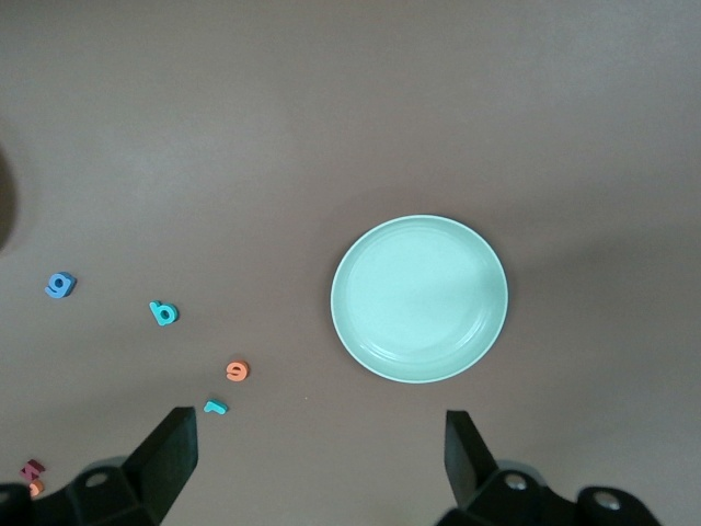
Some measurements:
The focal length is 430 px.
If I'm looking through this camera, how far away is pixel (x=618, y=190) (m)? Format: JSON
Answer:
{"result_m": 0.465}
Please report the distance between the lens and pixel (x=67, y=439). Measure in m. Format: JSON
Answer:
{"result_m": 0.564}
Camera-to-pixel (x=227, y=196) range (m)? Format: JSON
Answer:
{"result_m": 0.481}
i need the depth for pixel (x=307, y=128)
Measure in m. Format: JSON
Answer:
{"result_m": 0.461}
Can you measure pixel (x=595, y=254) to pixel (x=469, y=471) (m)? Format: JSON
Answer:
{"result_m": 0.443}
